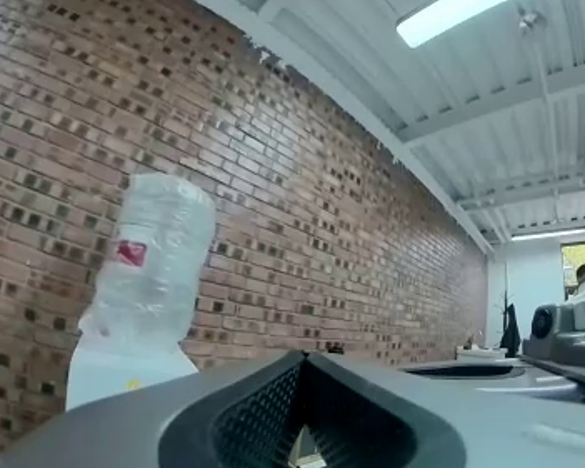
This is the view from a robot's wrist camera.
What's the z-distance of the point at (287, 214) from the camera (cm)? About 126.3cm.
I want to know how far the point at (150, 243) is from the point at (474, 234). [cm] My estimate is 433.0cm.
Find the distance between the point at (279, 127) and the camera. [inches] About 51.1in.
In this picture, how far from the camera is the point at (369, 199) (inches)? Depth: 68.3in.
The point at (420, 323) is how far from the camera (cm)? Its depth is about 205.4cm.
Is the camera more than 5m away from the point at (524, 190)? No.
